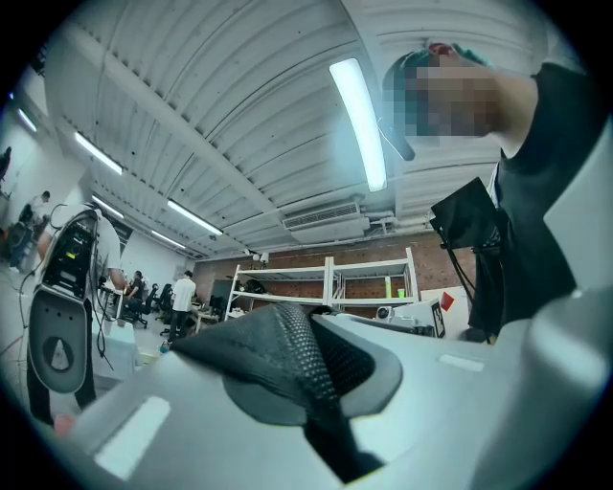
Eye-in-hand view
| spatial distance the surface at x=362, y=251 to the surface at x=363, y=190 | 1.0 metres |
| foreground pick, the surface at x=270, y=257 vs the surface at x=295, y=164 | the surface at x=295, y=164 |
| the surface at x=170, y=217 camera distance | 3.1 metres |
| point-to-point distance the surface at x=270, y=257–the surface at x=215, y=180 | 2.1 metres |
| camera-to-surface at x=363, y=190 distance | 1.9 metres |
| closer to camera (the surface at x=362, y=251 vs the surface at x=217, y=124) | the surface at x=217, y=124 |
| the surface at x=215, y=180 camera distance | 2.0 metres |
